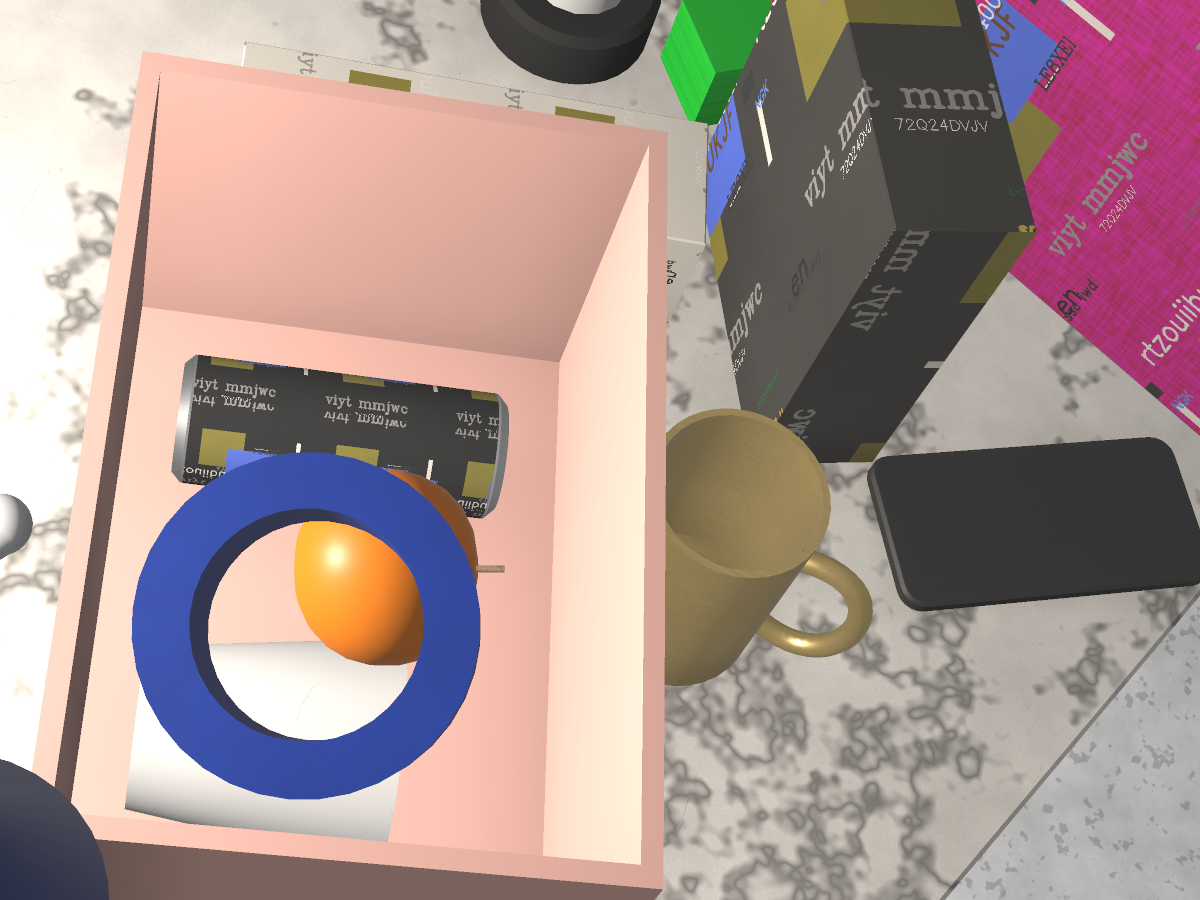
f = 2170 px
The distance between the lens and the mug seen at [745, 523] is 91.5 centimeters.
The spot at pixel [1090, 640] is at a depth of 97.2 centimeters.
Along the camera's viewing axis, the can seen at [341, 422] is 87.6 centimeters out.
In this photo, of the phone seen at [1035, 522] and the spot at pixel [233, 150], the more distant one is the phone seen at [1035, 522].
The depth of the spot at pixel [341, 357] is 95.0 centimeters.
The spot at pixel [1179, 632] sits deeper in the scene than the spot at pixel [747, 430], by 89.0 centimeters.
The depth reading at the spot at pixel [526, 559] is 92.4 centimeters.
